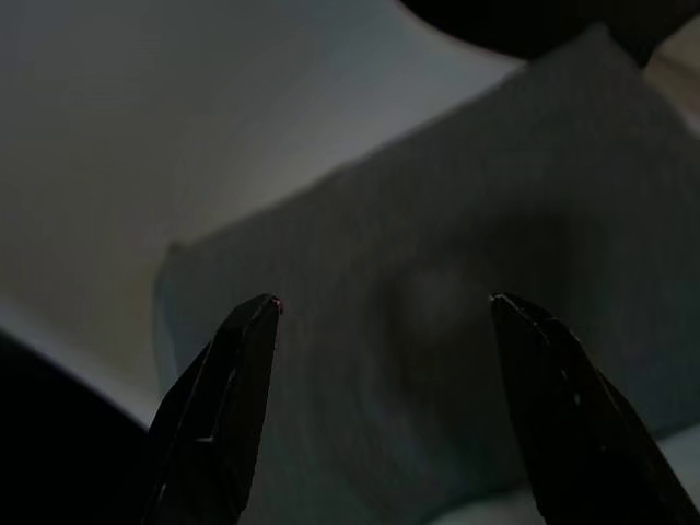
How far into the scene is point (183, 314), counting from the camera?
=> Roughly 31.3 centimetres.
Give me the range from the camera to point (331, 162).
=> Roughly 37.8 centimetres.
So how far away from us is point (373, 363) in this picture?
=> Roughly 26.9 centimetres.
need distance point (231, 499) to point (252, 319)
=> Roughly 3.3 centimetres.
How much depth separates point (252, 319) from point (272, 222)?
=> Roughly 24.6 centimetres.
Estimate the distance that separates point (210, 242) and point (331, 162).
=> Roughly 12.0 centimetres.
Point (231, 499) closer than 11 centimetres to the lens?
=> Yes.
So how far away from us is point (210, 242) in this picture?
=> Roughly 34.1 centimetres.
